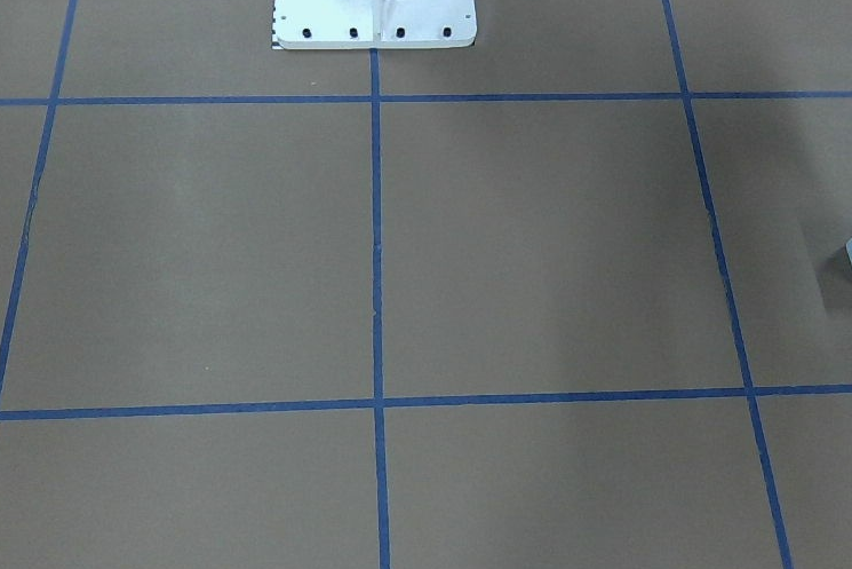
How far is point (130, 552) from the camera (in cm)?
75.8
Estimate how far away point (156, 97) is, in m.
0.98
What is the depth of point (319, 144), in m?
0.96
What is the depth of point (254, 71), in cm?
100.7
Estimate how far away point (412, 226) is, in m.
0.92
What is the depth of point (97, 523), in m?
0.77
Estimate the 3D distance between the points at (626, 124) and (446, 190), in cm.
25.3
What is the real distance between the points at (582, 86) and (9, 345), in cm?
74.3
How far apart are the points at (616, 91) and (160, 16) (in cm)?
60.0
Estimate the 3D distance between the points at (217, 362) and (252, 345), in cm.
4.0
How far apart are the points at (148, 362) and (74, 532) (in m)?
0.18
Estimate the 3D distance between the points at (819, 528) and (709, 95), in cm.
54.5
